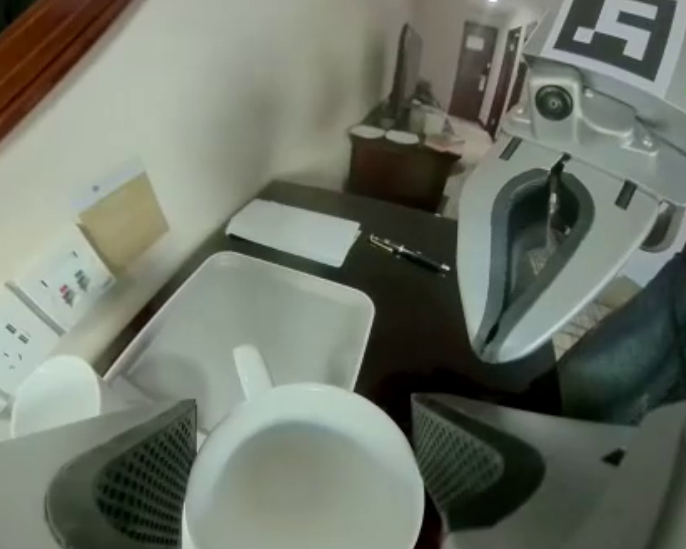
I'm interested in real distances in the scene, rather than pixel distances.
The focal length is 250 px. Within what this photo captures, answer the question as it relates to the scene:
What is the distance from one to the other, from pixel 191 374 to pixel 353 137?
108.1 cm

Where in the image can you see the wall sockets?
(29, 326)

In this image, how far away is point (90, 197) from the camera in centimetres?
18.1

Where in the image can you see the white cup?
(302,519)

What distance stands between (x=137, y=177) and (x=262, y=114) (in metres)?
0.300

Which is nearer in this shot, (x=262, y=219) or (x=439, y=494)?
(x=439, y=494)

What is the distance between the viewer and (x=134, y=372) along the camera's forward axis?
201mm

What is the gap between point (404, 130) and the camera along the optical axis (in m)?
1.070

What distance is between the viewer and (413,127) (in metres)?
1.098

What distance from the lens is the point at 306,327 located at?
277mm

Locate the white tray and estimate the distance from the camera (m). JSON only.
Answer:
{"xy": [296, 301], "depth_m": 0.299}

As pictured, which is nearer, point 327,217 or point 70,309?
point 70,309

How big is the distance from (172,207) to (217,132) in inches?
5.73

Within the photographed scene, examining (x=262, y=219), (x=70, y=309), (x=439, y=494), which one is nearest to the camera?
(x=439, y=494)

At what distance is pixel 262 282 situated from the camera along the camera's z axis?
1.020ft

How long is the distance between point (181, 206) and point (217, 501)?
369 mm

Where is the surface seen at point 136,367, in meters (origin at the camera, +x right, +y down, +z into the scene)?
(-0.216, 0.102, 0.205)

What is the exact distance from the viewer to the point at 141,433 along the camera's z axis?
0.045 meters

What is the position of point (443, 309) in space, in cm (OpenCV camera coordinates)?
(13.5, 4.7, 33.4)

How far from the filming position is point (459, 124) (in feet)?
12.012
